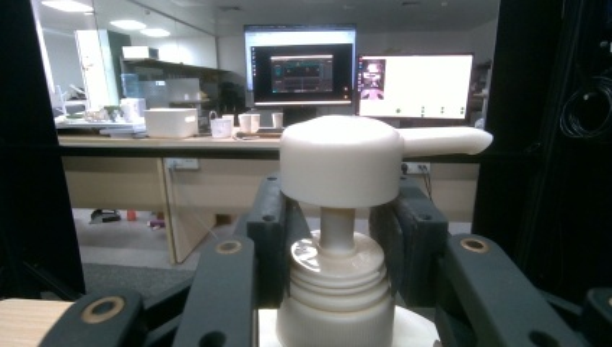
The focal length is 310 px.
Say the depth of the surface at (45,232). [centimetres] 127.1 cm
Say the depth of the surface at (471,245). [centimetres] 7.1 cm
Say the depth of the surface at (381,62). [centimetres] 169.9 cm
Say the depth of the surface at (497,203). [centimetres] 118.0 cm
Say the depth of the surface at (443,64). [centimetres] 165.1 cm
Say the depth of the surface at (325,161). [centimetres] 7.3 cm
